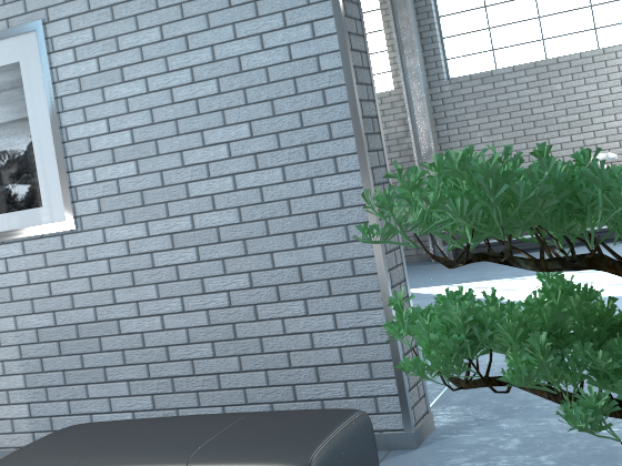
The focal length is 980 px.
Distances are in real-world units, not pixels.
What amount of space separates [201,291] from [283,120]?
2.82 ft

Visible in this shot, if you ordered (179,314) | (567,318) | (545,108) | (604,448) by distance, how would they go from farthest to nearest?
(545,108)
(179,314)
(604,448)
(567,318)

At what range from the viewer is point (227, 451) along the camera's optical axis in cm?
319

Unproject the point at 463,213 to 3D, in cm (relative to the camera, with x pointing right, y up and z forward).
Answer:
(11, 1, 70)

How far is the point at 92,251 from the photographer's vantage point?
458 centimetres

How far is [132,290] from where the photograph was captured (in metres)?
4.53

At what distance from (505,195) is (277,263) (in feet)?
11.7

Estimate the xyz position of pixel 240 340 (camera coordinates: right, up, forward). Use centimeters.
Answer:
(-31, -47, 436)

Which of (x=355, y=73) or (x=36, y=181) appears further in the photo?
(x=36, y=181)

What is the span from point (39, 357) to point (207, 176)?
4.22 feet

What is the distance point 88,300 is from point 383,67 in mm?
7673

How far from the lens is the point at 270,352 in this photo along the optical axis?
4.32 m

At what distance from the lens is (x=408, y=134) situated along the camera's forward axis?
11.5 metres

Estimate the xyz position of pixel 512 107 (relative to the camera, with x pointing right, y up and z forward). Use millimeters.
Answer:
(2217, 1398, 11037)

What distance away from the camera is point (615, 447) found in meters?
3.78

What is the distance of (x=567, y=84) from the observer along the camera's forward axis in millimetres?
10814

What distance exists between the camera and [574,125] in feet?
35.5

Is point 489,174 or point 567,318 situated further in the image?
point 567,318

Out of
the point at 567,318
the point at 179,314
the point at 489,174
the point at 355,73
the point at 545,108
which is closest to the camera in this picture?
the point at 489,174

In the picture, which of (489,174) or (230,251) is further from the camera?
(230,251)

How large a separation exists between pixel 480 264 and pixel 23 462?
739 cm

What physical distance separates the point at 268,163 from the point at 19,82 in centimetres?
135

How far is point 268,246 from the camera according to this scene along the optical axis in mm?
4266
